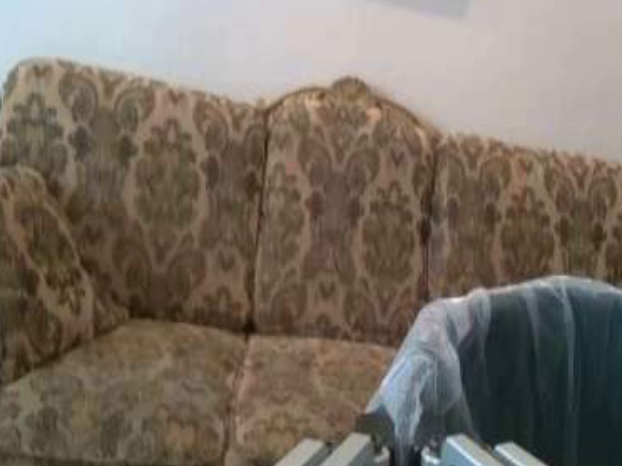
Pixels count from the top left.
Prompt: Estimate depth: the point at [499, 204].
Response: 1.70 m

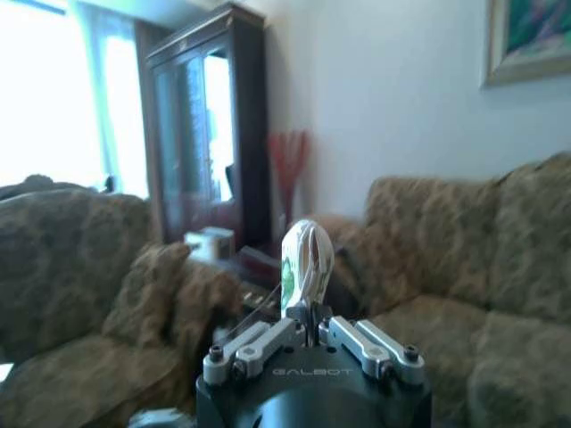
Prompt: Estimate depth: the point at [55, 68].
Response: 3.06 m

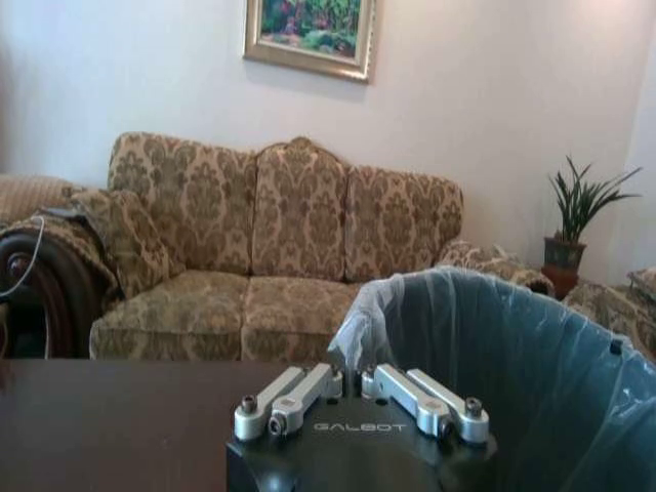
Prompt: Estimate depth: the point at [586, 132].
Response: 2.62 m

